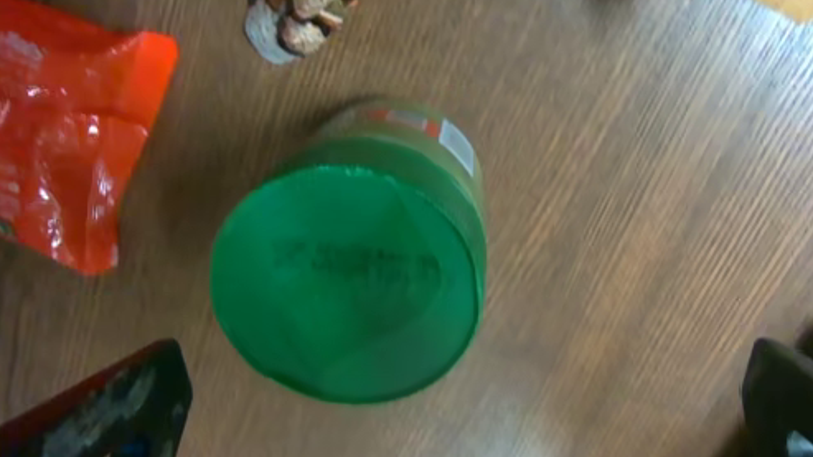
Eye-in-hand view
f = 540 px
**Estimate how much forward motion is left before the fingertips draw even with the red-orange packet.**
about 9.4 cm

**Estimate how much forward motion is left before the fingertips draw even with the green-lidded jar.**
about 3.4 cm

**In the eye-in-hand camera, how far vertically is the red-orange packet from the gripper's approach line?**
up: 2.7 cm

